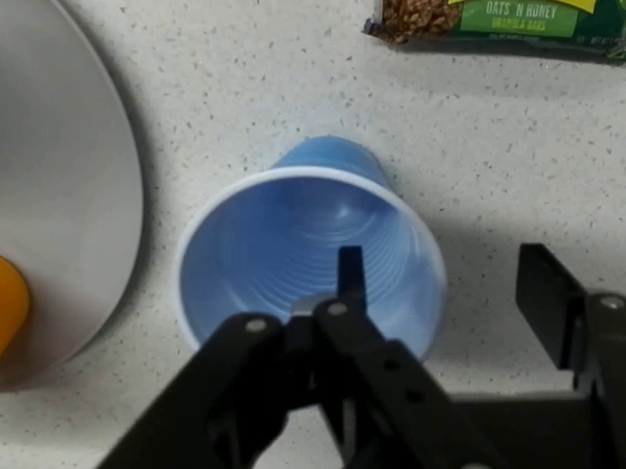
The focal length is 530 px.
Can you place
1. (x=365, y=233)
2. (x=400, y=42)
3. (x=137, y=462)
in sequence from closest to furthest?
1. (x=137, y=462)
2. (x=400, y=42)
3. (x=365, y=233)

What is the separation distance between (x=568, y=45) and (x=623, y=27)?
0.082 feet

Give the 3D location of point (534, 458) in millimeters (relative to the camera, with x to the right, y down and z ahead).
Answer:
(35, 35, 82)

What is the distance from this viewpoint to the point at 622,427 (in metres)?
0.077

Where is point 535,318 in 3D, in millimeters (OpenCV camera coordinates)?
(64, 24, 151)

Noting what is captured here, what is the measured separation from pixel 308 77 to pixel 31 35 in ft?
0.439

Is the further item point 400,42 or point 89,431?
point 89,431

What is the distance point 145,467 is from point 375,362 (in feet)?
0.136

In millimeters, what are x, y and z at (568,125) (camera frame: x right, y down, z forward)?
(133, -57, 269)

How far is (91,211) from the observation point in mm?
291

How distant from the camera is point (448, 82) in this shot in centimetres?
26.5

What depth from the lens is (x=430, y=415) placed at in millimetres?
83

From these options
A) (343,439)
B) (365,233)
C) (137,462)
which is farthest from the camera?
(365,233)

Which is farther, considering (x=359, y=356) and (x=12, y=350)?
(x=12, y=350)

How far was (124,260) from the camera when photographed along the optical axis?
29.7 centimetres

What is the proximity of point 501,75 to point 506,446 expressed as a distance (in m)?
0.221

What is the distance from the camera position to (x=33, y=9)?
260mm

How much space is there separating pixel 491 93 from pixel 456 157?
3.7 centimetres

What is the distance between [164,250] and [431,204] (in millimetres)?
150

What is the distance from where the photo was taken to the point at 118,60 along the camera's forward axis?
26.8 centimetres

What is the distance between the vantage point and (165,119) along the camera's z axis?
27.8 centimetres

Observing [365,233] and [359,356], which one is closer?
[359,356]

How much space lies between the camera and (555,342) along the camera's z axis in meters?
0.137
